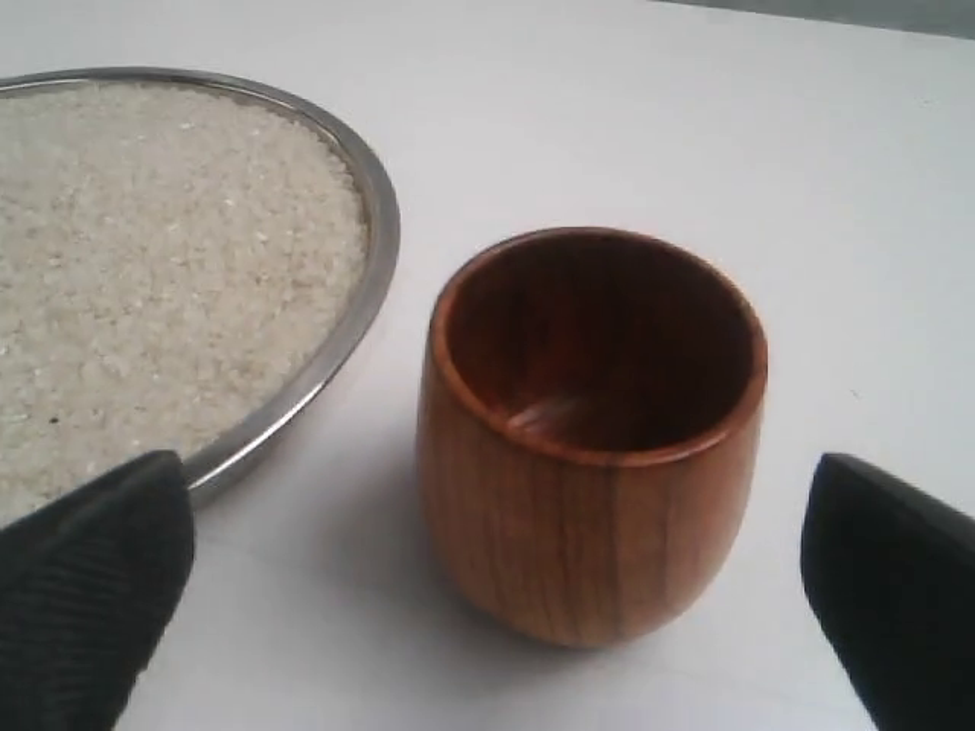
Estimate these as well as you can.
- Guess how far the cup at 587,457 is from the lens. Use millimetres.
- ~126mm
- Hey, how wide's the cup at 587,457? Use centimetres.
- ~6.5cm
